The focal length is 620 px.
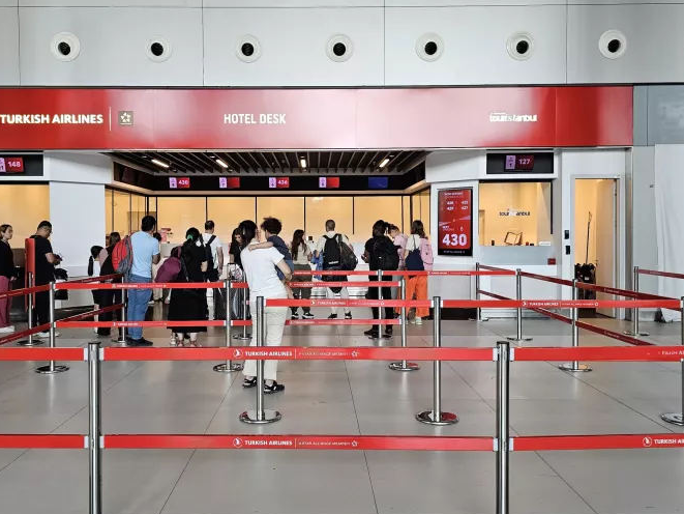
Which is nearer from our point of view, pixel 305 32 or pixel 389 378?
pixel 389 378

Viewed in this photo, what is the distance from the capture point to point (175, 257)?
8998 mm

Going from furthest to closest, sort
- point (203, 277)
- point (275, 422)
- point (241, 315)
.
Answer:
1. point (241, 315)
2. point (203, 277)
3. point (275, 422)

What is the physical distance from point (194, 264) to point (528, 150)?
691 cm

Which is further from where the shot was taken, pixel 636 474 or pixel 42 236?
pixel 42 236

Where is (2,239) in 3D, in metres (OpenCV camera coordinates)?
(-6.00, -0.30, 10.69)

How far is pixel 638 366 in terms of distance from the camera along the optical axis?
7807 mm

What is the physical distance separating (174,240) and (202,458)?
592 inches

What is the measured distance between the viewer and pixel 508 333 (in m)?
10.6

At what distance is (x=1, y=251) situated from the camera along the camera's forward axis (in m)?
10.5

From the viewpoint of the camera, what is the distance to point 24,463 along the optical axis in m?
4.49

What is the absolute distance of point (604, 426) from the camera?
541 cm

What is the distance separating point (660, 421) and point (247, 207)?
49.0 ft

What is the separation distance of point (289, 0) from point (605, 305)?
8.04 meters

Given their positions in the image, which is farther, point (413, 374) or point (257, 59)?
point (257, 59)

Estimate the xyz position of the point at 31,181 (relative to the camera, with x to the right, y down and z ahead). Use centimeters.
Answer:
(-611, -148, 1189)

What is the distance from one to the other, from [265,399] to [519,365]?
3.56 meters

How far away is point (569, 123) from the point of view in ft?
38.1

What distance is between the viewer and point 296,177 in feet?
60.4

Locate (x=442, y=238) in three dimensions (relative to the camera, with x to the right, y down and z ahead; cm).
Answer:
(207, -38, 1285)

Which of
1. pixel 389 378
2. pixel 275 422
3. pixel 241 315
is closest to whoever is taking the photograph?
pixel 275 422

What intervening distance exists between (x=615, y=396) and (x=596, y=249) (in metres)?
8.25

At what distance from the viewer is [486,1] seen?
1139 cm
